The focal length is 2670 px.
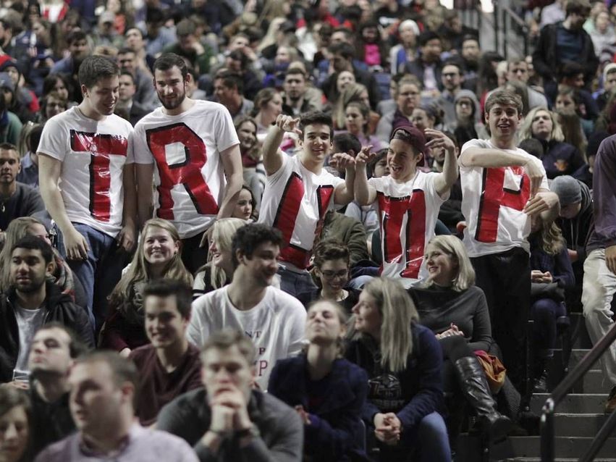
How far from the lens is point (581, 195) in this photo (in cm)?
1907

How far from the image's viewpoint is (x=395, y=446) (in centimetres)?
1416

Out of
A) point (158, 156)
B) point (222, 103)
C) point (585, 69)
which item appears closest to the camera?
point (158, 156)

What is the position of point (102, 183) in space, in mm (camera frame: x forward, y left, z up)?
(16398, 1264, 291)

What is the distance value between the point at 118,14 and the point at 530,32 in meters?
5.61

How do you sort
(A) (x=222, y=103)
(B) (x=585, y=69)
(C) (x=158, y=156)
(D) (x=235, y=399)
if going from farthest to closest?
(B) (x=585, y=69) → (A) (x=222, y=103) → (C) (x=158, y=156) → (D) (x=235, y=399)

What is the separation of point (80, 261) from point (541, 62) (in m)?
14.8

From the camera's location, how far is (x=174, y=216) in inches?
653

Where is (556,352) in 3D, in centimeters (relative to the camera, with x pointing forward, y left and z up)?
(1848, -172, -84)

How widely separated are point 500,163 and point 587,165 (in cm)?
544

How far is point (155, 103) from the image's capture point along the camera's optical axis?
87.8ft

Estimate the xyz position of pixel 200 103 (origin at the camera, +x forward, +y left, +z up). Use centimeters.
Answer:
(1668, 67, 80)

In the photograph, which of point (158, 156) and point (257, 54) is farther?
point (257, 54)

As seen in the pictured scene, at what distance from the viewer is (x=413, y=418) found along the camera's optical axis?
1399 centimetres

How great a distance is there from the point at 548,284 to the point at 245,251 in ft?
13.7

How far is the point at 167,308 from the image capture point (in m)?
12.6

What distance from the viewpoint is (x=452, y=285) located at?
16.2 m

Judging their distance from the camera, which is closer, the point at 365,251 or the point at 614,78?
the point at 365,251

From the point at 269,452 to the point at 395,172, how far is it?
19.1 ft

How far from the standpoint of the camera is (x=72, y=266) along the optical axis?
16118 millimetres

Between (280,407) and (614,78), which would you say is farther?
(614,78)

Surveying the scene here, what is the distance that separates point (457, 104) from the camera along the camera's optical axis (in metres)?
25.5

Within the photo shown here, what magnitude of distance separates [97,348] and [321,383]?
8.08ft
